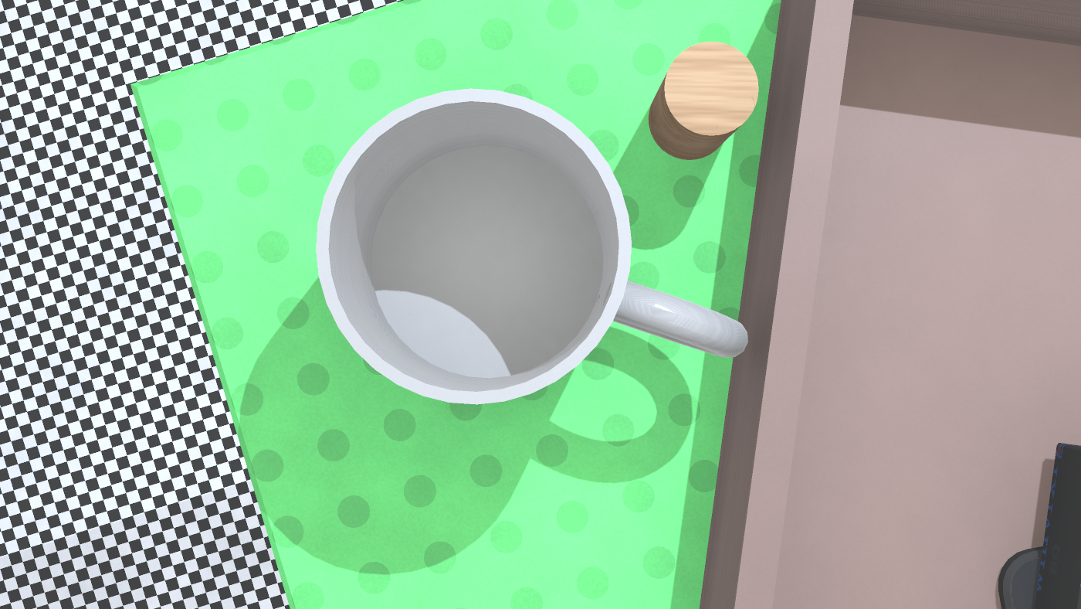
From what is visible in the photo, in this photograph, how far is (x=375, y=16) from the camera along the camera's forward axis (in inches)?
19.59

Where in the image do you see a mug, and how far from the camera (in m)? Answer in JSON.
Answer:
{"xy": [487, 251], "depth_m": 0.493}

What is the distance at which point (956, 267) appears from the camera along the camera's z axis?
494 millimetres

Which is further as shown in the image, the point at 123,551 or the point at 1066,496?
the point at 123,551

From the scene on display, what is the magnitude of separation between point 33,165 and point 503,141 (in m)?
0.864

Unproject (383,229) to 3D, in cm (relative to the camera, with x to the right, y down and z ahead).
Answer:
(-4.6, -2.2, 49.3)

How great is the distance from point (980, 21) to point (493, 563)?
0.212 metres

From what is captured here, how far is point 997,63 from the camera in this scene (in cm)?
49.4

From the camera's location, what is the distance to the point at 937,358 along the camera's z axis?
493mm

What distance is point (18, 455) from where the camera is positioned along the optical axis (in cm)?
125.4

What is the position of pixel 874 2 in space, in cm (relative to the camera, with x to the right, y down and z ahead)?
(9.5, -8.6, 47.4)

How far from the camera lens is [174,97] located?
49.7 cm

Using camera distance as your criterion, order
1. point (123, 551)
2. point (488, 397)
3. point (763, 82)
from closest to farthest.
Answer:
point (488, 397) < point (763, 82) < point (123, 551)

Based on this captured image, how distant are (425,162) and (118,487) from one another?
2.731 ft

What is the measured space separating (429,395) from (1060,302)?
207 millimetres

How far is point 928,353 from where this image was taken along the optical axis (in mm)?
493

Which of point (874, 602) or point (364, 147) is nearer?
point (364, 147)

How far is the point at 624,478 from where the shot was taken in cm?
49.6
